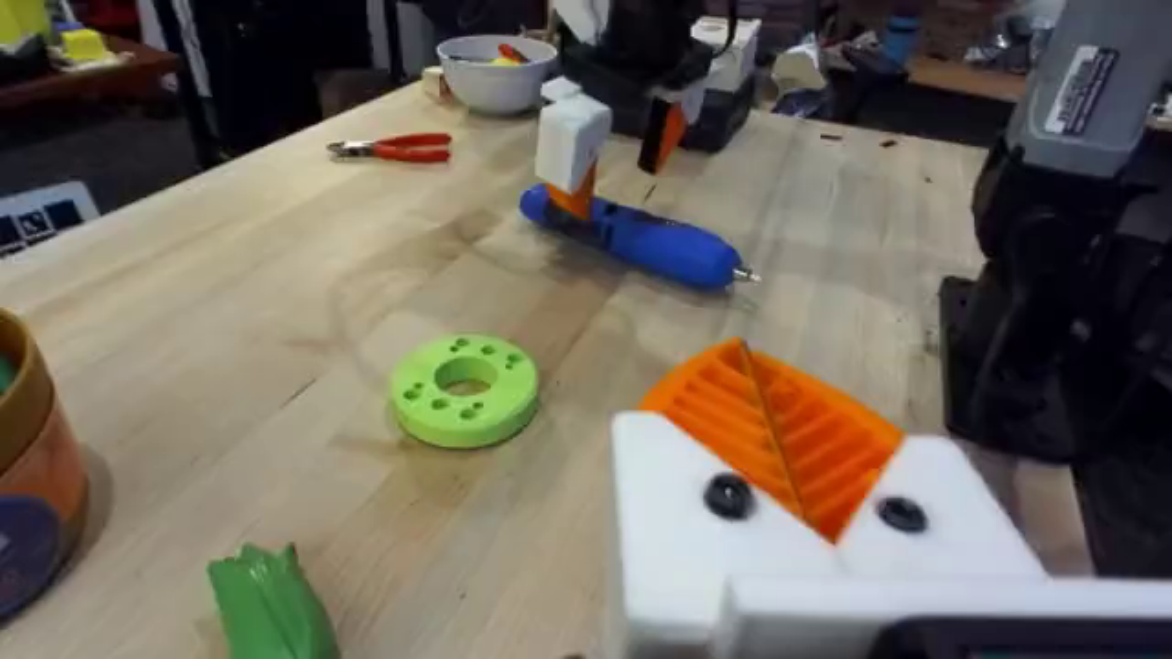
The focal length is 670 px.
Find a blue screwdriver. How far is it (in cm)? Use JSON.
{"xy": [656, 244], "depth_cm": 53.0}
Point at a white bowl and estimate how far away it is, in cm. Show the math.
Position in the image: (499, 90)
Opposite edges: (445, 75), (546, 75)
Apparent size = 546 − 445 = 101 px
Actual size ≈ 12.4 cm
Distance = focal length × actual size ÷ apparent size = 670 × 12.4 ÷ 101 = 82.3 cm
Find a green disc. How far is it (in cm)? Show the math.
Position in the image: (462, 394)
Opposite edges: (389, 391), (535, 391)
Apparent size = 535 − 389 = 146 px
Actual size ≈ 8.7 cm
Distance = focal length × actual size ÷ apparent size = 670 × 8.7 ÷ 146 = 39.9 cm
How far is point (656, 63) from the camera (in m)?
0.458
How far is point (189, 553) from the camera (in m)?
0.324
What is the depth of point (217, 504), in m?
0.348
